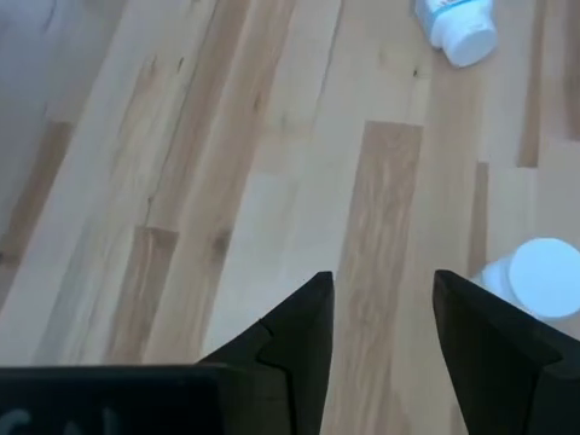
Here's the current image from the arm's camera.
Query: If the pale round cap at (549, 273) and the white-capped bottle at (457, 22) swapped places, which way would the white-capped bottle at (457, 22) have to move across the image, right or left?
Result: right
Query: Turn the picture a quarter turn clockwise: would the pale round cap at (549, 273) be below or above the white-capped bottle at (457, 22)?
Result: below
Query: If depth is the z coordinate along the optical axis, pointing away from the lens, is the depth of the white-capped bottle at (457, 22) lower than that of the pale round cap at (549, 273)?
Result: no
